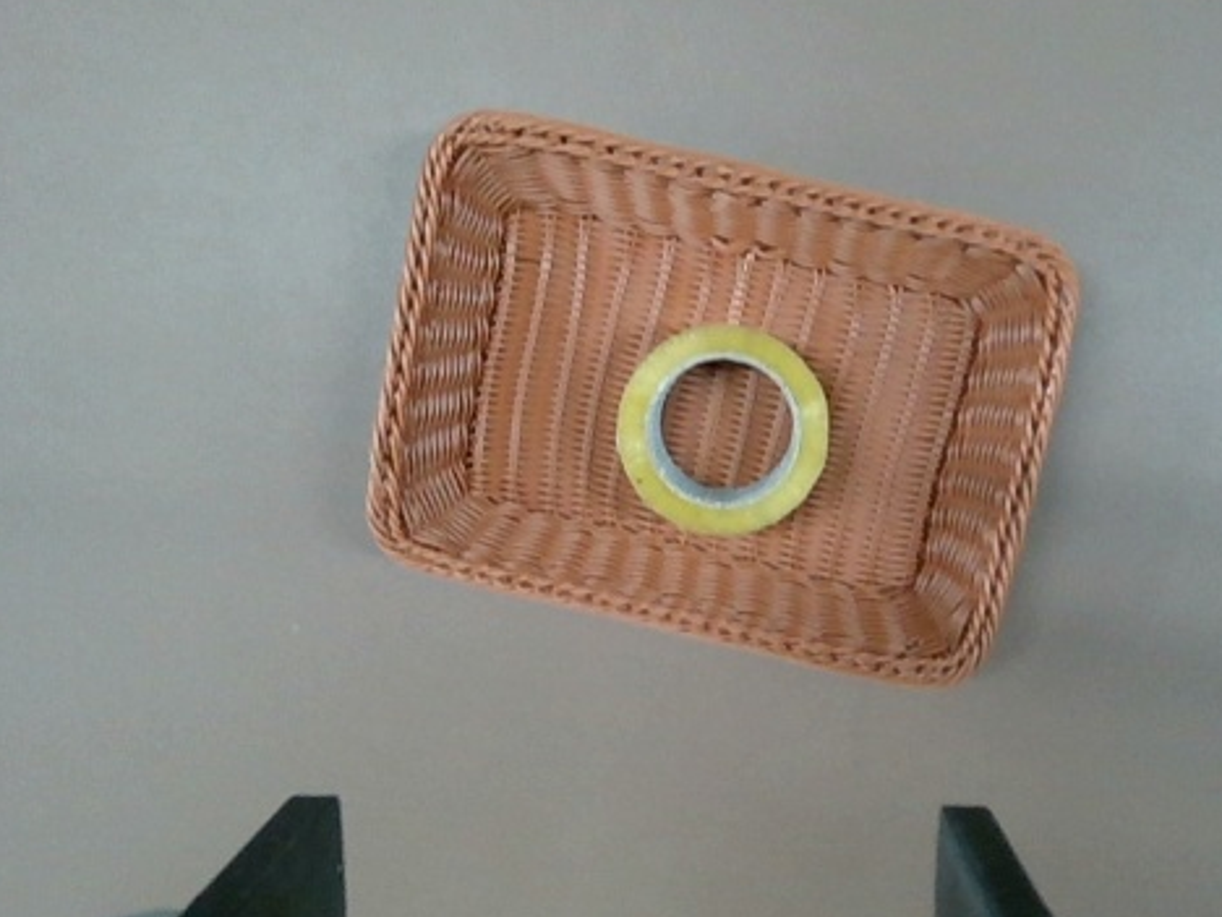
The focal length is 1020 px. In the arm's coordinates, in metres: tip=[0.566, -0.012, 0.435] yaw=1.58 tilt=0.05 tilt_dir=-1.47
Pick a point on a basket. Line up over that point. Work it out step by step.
Basket: at (429, 377)
Spot straight below the gripper: (721, 527)
Offset right in the image ~ -0.159 m
Offset up in the image ~ 0.084 m
Image right, in the arm's axes = (cos(yaw), sin(yaw)) = (cos(1.58), sin(1.58)) = (-0.009, 1.000)
Image up, in the arm's axes = (-sin(yaw), cos(yaw)) = (-1.000, -0.009)
Move = offset right * image right + offset up * image up = -0.159 * (-0.009, 1.000) + 0.084 * (-1.000, -0.009) = (-0.083, -0.160) m
New position = tip + move = (0.566, -0.012) + (-0.083, -0.160) = (0.483, -0.172) m
Length of the move = sqrt((-0.083)**2 + (-0.160)**2) = 0.180 m
Lined up before the move (within 0.02 m)? 0.180 >= 0.02, so no
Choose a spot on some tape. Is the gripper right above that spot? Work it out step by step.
Tape: at (638, 437)
Spot straight below the gripper: (721, 527)
Offset right in the image ~ -0.044 m
Offset up in the image ~ 0.049 m
Image right, in the arm's axes = (cos(yaw), sin(yaw)) = (cos(1.58), sin(1.58)) = (-0.009, 1.000)
Image up, in the arm's axes = (-sin(yaw), cos(yaw)) = (-1.000, -0.009)
Move = offset right * image right + offset up * image up = -0.044 * (-0.009, 1.000) + 0.049 * (-1.000, -0.009) = (-0.049, -0.044) m
New position = tip + move = (0.566, -0.012) + (-0.049, -0.044) = (0.517, -0.056) m
Length of the move = sqrt((-0.049)**2 + (-0.044)**2) = 0.066 m
Lined up (within 0.02 m)? 0.066 >= 0.02, so no
